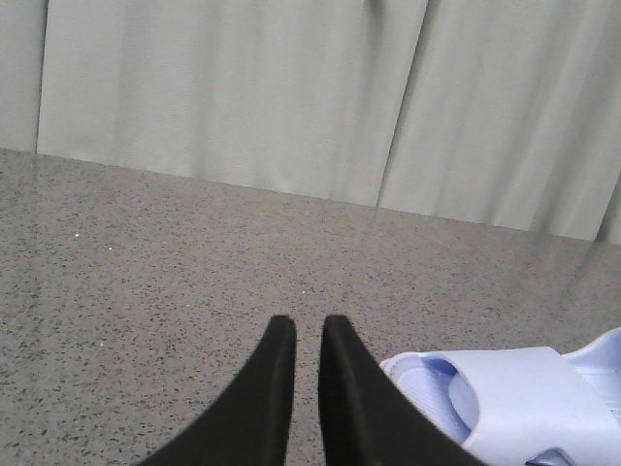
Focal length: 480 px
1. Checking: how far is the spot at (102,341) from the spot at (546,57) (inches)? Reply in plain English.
My estimate is 25.6 inches.
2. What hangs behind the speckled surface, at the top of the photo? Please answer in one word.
Curtain
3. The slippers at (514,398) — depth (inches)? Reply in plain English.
It's about 10.6 inches away.
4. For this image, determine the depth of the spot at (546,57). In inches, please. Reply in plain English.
26.1 inches or so.
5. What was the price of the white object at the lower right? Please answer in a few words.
Cannot be determined from the photo.
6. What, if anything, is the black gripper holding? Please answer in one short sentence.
The gripper is not holding anything.
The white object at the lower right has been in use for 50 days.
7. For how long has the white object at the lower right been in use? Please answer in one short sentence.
It has been in use for 50 days.
